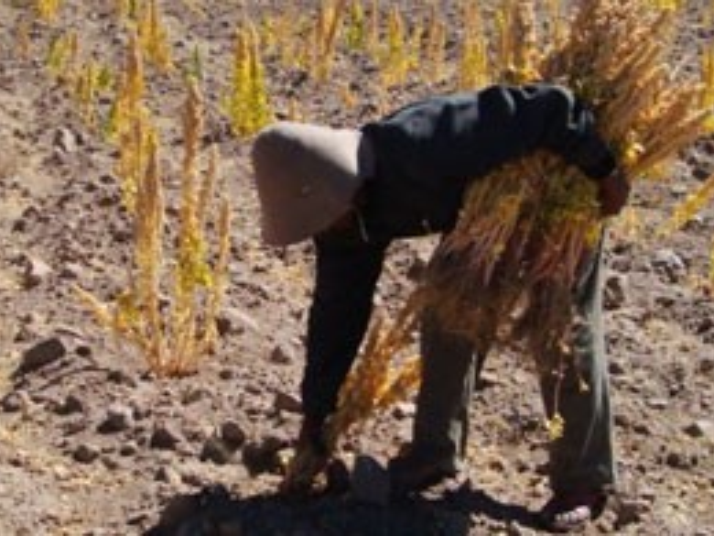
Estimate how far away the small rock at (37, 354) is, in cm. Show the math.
Edge pixels: (12, 373), (67, 346)
Actual size: about 17.9 cm
Size in pixels = sqrt((67 - 12)^2 + (373 - 346)^2) = 61 px
Focal length: about 1550 px
Depth = focal length * actual size / size in pixels = 1550 * 17.9 / 61 = 454.8 cm
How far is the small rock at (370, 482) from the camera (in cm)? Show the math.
Edge pixels: (369, 454), (369, 503)
Actual size: about 11.1 cm
Size in pixels = 503 - 454 = 49 px
Depth = focal length * actual size / size in pixels = 1550 * 11.1 / 49 = 351.1 cm
